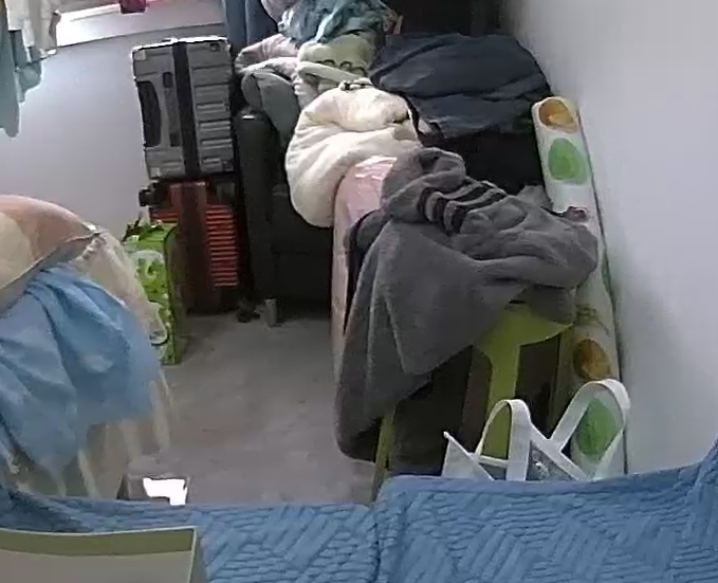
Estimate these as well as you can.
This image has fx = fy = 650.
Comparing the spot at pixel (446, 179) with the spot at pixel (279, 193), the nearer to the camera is the spot at pixel (446, 179).
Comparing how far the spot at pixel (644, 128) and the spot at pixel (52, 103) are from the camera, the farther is the spot at pixel (52, 103).
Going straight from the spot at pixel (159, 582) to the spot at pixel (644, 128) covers 0.9 metres.
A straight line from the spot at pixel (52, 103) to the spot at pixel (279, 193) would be 1.1 metres long.
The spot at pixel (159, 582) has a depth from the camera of 0.4 metres.
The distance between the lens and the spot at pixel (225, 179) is 1.8 metres.
